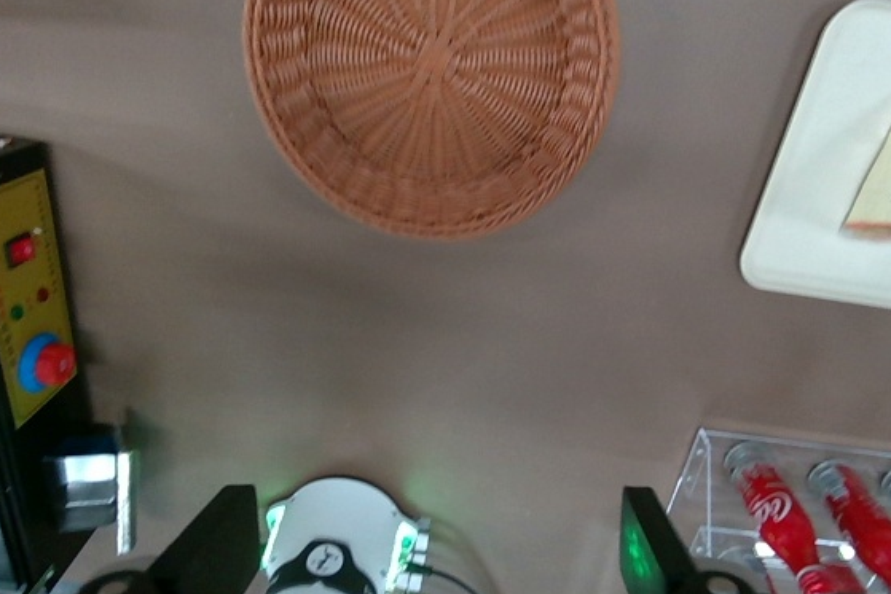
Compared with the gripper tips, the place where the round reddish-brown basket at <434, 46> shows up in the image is higher.
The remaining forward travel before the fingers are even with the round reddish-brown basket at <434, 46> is 15.6 in.
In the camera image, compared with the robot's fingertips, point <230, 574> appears lower.
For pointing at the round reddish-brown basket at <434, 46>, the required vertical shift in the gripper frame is up.
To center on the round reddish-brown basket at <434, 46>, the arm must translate left.
